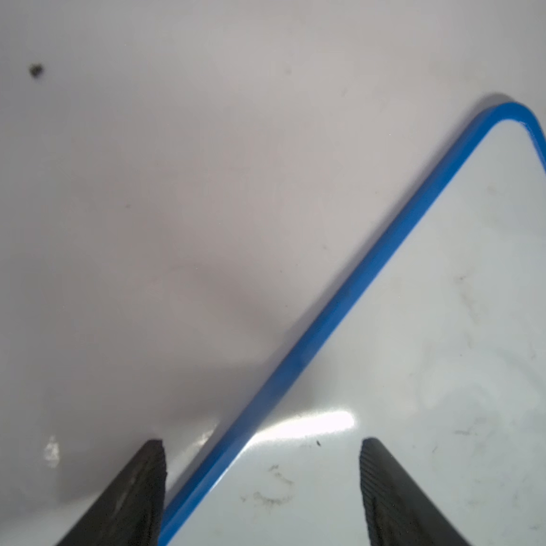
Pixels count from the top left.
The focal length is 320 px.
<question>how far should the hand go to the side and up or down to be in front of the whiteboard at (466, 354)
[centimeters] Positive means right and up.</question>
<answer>8.4, 0.2</answer>
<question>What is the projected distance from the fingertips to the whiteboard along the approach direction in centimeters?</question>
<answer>4.2</answer>
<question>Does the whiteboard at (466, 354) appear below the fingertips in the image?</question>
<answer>no</answer>
